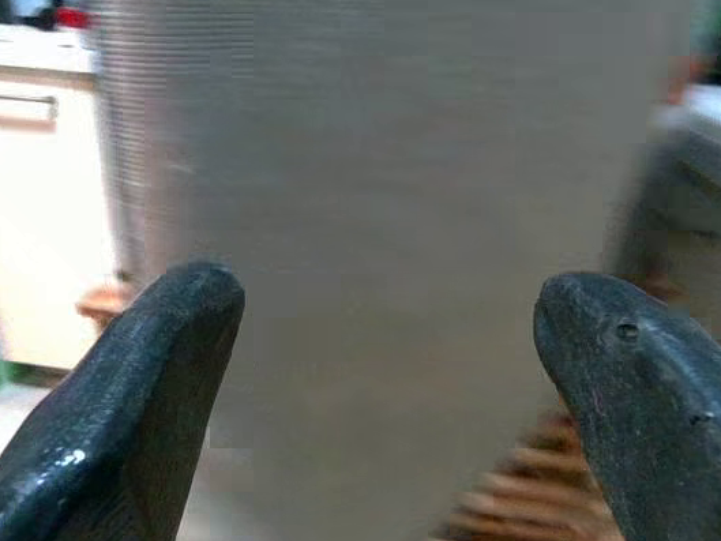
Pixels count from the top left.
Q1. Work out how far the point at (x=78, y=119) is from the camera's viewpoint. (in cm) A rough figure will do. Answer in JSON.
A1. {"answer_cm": 90}

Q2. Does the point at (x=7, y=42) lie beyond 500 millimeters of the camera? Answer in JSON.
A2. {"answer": true}

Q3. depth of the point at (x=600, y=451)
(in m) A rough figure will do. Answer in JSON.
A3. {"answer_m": 0.08}

